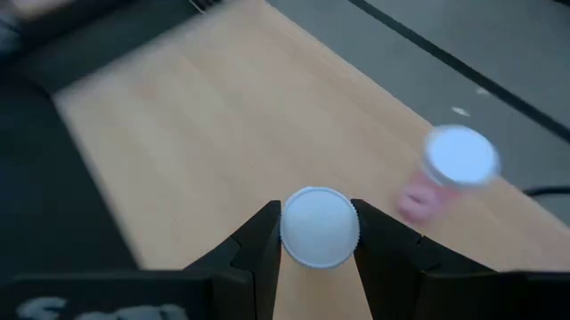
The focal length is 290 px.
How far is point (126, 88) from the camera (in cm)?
23.3
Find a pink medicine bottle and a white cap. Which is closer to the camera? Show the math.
Pink medicine bottle: pixel (460, 165), depth: about 11.3 cm
White cap: pixel (319, 218), depth: about 9.3 cm
Comparison: 9.3 < 11.3
Closer to the camera: white cap
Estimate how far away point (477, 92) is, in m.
1.423
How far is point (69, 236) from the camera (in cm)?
28.7
